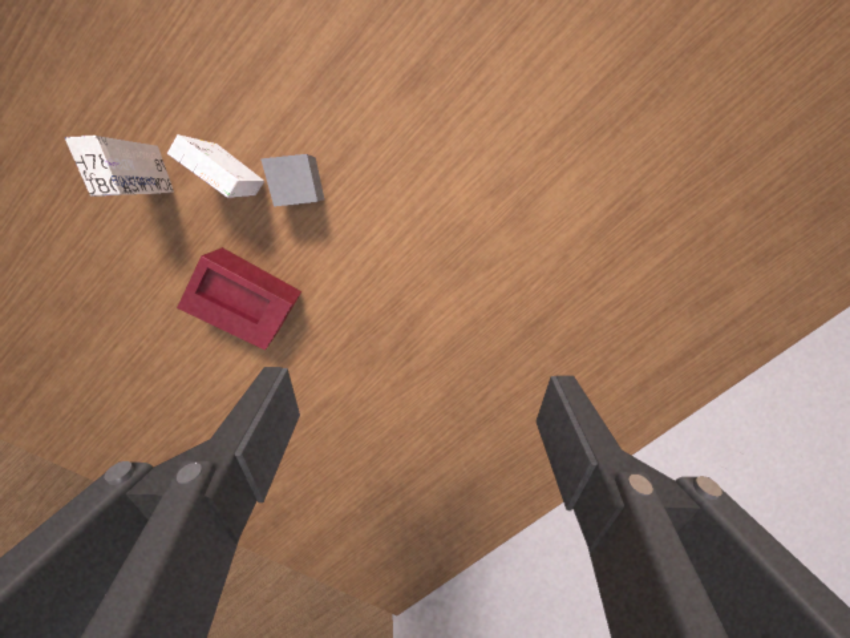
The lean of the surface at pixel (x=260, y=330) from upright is 88°.
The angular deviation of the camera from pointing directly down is 24°.
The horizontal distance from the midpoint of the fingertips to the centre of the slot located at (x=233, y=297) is 16.0 centimetres.
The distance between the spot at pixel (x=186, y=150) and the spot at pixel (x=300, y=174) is 8.0 centimetres.
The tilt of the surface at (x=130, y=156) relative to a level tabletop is 90°.
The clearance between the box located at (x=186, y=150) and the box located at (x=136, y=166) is 3.8 centimetres.
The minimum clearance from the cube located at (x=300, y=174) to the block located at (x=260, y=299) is 7.3 centimetres.
